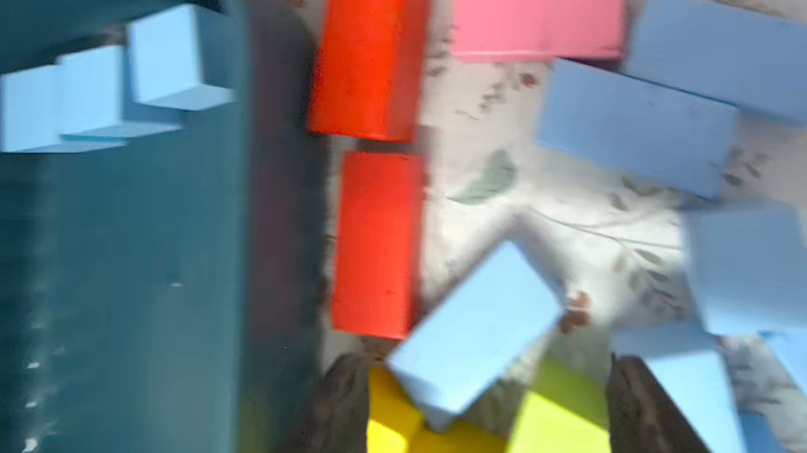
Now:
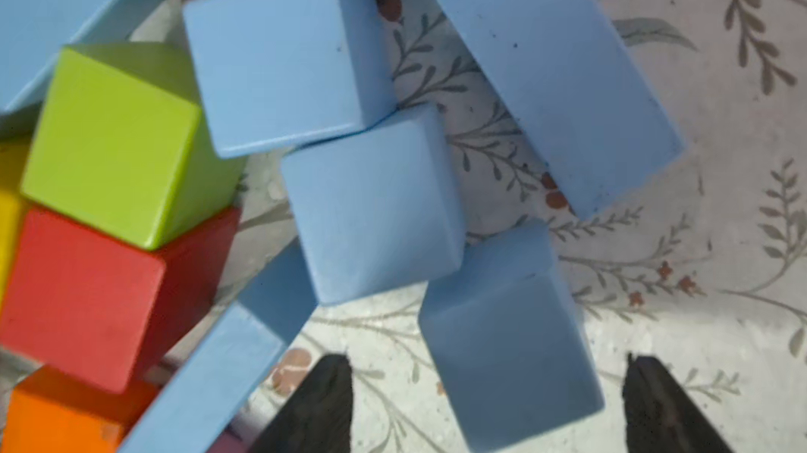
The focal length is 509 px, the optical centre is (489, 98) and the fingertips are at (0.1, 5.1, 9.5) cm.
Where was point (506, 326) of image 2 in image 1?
out of view
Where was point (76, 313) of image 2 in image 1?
out of view
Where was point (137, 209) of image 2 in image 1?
out of view
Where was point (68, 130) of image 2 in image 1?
[531, 450]
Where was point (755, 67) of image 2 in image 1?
out of view
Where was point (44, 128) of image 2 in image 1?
[515, 447]
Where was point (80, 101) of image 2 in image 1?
[539, 430]
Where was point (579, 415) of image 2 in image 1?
out of view
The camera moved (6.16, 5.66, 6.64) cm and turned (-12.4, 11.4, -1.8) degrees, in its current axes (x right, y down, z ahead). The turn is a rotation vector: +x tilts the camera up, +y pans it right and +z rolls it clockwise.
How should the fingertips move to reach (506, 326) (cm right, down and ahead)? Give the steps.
Match in image 1: out of view, so can't triangulate
Depth by eye ≈ 10.4 cm
Right of the camera ≈ 0.4 cm
Down from the camera ≈ 4.4 cm
Offset = (right, down, depth) − fingertips = (0.4, 4.4, 10.4) − (0.1, 5.1, 9.5) = (0.3, -0.7, 0.9) cm
Between the fingers? maybe
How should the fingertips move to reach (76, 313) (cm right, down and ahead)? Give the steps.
Match in image 1: out of view, so can't triangulate
Depth by eye ≈ 10.5 cm
Right of the camera ≈ -8.5 cm
Down from the camera ≈ 4.2 cm
Offset = (right, down, depth) − fingertips = (-8.5, 4.2, 10.5) − (0.1, 5.1, 9.5) = (-8.6, -0.9, 1.0) cm
Between the fingers? no
